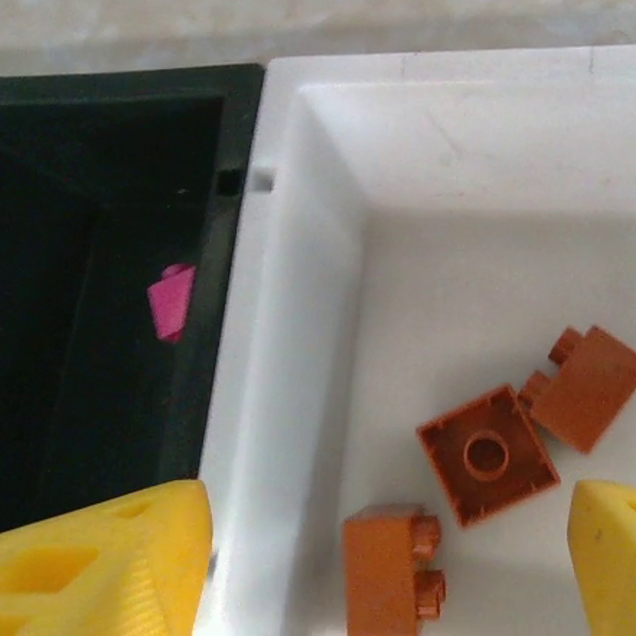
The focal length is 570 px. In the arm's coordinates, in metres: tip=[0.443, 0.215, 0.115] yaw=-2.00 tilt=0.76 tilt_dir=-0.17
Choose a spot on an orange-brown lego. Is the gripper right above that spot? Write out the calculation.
Orange-brown lego: at (483, 447)
Where the gripper would land: (451, 487)
Offset right in the image ≈ 0.009 m
Offset up in the image ≈ 0.011 m
Image right, in the arm's axes = (cos(yaw), sin(yaw)) = (cos(-2.00), sin(-2.00)) = (-0.416, -0.909)
Image up, in the arm's axes = (-sin(yaw), cos(yaw)) = (0.909, -0.416)
Move = offset right · image right + offset up · image up = 0.009 · (-0.416, -0.909) + 0.011 · (0.909, -0.416) = (0.006, -0.013) m
New position = tip + move = (0.443, 0.215) + (0.006, -0.013) = (0.449, 0.202) m
Distance to move = √(0.006² + (-0.013)²) = 0.014 m
Lined up (within 0.02 m)? 0.014 < 0.02, so yes
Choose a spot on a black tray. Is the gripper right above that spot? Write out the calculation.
Black tray: at (74, 185)
Where the gripper would land: (451, 487)
Offset right in the image ≈ -0.144 m
Offset up in the image ≈ 0.112 m
Image right, in the arm's axes = (cos(yaw), sin(yaw)) = (cos(-2.00), sin(-2.00)) = (-0.416, -0.909)
Image up, in the arm's axes = (-sin(yaw), cos(yaw)) = (0.909, -0.416)
Move = offset right · image right + offset up · image up = -0.144 · (-0.416, -0.909) + 0.112 · (0.909, -0.416) = (0.162, 0.084) m
New position = tip + move = (0.443, 0.215) + (0.162, 0.084) = (0.605, 0.299) m
Distance to move = √(0.162² + 0.084²) = 0.182 m
Lined up (within 0.02 m)? 0.182 ≥ 0.02, so no
